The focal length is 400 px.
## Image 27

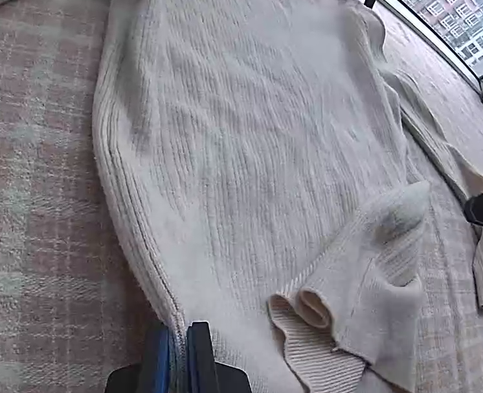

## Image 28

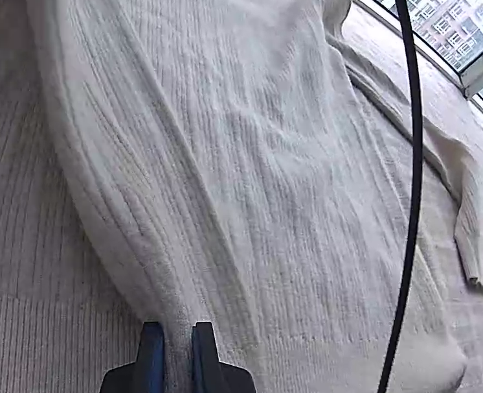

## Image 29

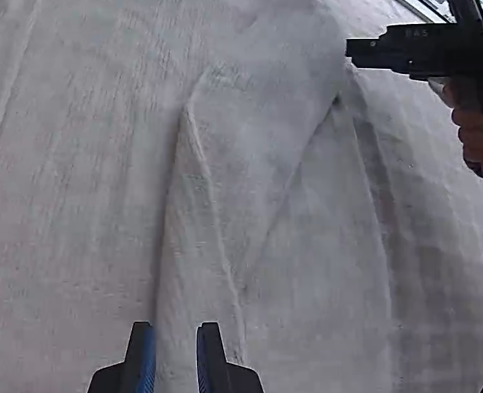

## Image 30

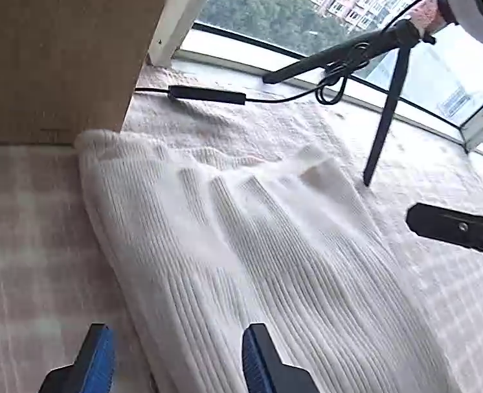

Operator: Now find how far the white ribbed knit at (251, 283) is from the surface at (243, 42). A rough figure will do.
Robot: 34 cm
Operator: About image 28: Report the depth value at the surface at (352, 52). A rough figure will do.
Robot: 47 cm
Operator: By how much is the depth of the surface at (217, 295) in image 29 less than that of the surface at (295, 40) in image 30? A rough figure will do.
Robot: 31 cm
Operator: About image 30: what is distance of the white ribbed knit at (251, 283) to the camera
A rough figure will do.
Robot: 23 cm
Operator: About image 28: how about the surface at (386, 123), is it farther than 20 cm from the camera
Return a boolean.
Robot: true
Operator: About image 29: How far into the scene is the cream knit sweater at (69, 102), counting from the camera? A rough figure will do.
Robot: 21 cm
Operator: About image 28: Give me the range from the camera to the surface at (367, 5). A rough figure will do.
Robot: 76 cm
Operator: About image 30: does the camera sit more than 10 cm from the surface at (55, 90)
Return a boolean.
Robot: true
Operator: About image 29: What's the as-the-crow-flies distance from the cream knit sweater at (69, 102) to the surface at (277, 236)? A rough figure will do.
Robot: 15 cm
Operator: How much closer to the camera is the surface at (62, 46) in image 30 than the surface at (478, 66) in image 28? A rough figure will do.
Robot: 71 cm
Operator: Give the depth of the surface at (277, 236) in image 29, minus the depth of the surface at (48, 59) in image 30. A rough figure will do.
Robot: 5 cm
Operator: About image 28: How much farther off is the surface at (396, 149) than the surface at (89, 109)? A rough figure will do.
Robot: 22 cm
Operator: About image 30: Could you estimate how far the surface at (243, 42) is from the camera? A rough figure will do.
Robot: 47 cm
